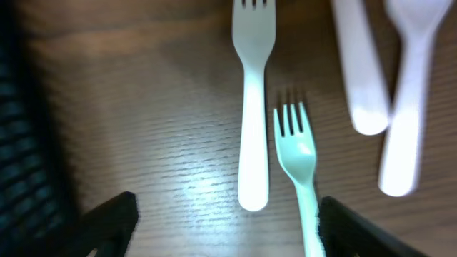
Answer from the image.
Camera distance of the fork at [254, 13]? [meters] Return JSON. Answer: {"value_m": 0.141}
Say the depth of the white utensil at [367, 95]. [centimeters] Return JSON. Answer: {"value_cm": 14.5}
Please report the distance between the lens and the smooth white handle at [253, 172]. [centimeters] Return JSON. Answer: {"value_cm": 16.8}
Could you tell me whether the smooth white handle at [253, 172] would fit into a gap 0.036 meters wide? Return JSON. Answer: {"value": true}
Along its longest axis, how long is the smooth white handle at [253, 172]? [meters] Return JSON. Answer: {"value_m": 0.104}
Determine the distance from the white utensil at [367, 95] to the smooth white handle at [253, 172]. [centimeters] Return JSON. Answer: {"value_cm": 9.0}
